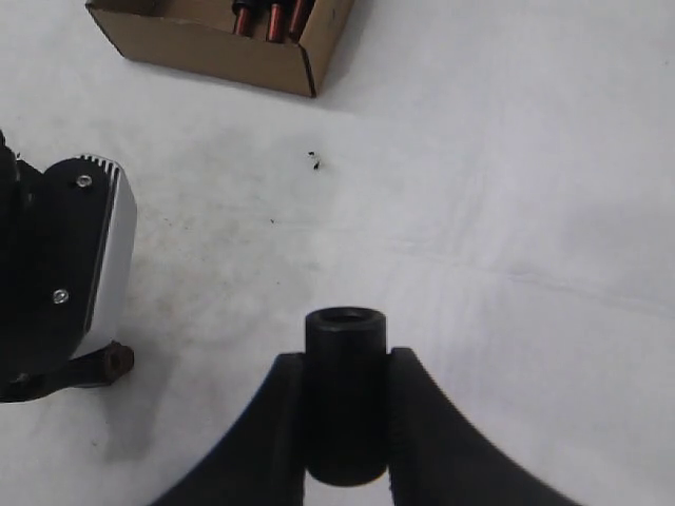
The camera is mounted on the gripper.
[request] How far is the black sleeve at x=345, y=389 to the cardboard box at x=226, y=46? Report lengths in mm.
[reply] 257 mm
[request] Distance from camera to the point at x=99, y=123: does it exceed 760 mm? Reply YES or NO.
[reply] NO
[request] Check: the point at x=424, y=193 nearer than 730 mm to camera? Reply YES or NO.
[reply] YES
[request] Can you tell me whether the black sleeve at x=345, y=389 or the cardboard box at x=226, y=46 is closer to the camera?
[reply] The black sleeve
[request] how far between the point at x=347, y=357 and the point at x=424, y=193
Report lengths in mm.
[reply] 209 mm
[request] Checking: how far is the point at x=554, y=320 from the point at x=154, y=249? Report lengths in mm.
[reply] 228 mm
